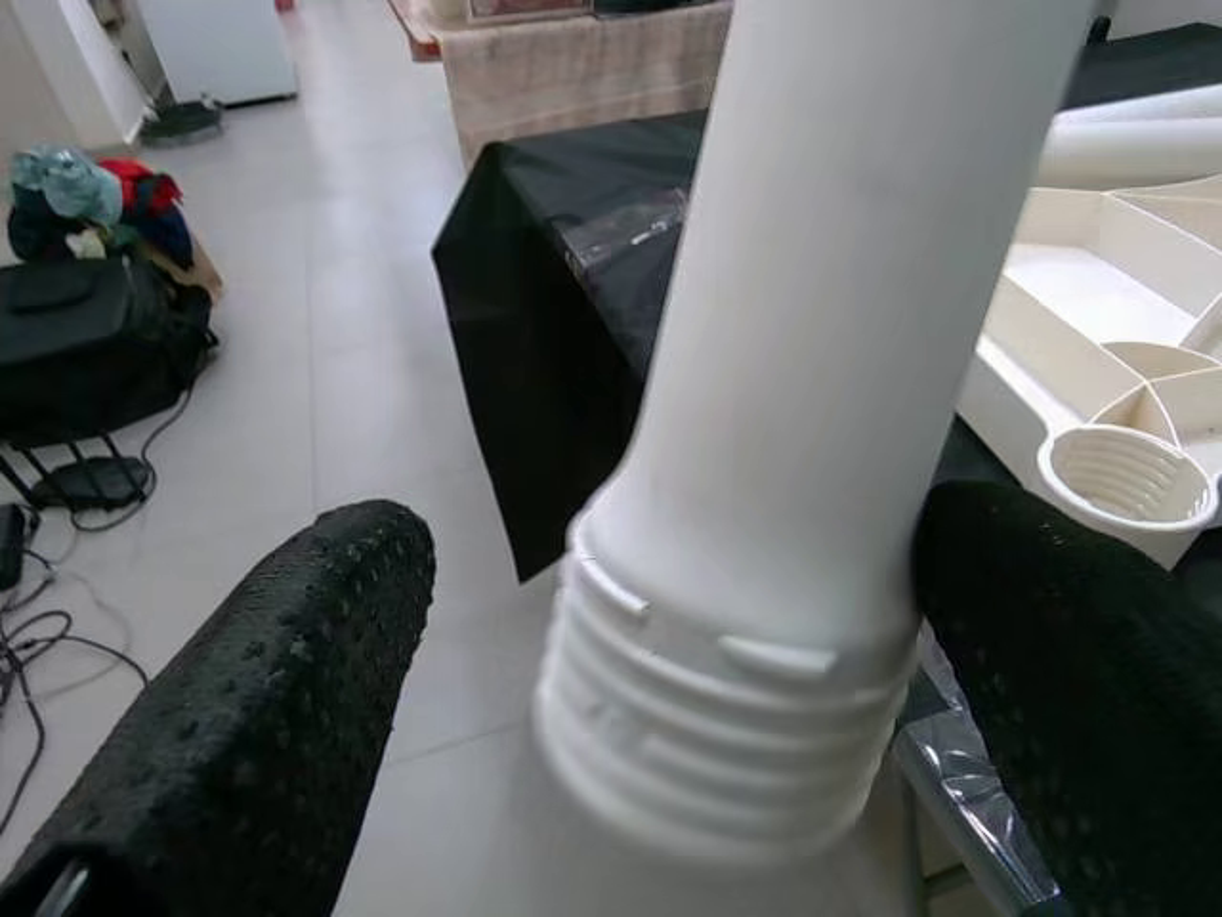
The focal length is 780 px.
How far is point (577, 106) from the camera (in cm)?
104.3
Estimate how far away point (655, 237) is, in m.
0.47
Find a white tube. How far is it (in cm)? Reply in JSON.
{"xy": [1110, 153], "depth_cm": 40.3}
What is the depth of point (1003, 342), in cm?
36.2
